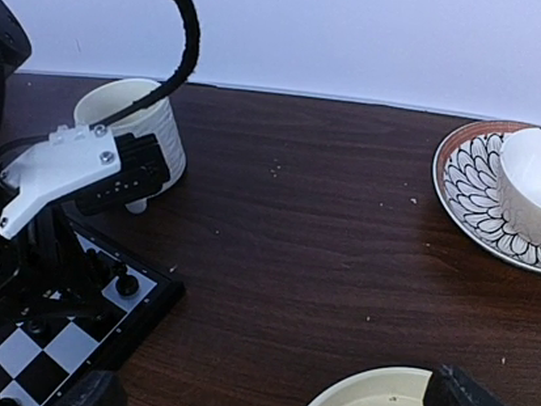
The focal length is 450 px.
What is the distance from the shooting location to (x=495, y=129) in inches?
16.63

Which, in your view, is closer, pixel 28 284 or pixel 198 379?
pixel 28 284

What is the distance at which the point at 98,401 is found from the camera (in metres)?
0.083

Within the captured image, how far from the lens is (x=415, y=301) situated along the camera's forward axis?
1.061ft

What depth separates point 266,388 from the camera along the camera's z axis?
0.281 meters

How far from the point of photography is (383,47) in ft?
1.654

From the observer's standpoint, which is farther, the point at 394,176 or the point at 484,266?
the point at 394,176

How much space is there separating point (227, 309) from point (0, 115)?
218 millimetres

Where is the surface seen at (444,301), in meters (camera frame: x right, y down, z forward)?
(0.134, 0.078, 0.320)

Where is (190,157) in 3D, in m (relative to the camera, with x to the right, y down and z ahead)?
(-0.084, -0.047, 0.462)

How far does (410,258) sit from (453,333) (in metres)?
0.077

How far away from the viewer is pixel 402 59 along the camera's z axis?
1.662 ft

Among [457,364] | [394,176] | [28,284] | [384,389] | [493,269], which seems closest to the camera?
[28,284]

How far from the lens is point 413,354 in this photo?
29.1 centimetres

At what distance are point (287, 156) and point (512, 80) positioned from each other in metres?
0.301

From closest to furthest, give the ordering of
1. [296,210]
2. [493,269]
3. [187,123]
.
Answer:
[493,269] < [296,210] < [187,123]

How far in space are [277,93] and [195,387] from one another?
38.2 cm

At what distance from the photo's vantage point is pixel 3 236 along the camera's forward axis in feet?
0.659

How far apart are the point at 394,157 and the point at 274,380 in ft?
0.874

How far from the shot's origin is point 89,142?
8.60 inches

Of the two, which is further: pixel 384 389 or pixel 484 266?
pixel 484 266

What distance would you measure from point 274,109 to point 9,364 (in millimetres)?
393

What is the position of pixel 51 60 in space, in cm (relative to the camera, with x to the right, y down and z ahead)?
(-36.7, -23.1, 65.3)
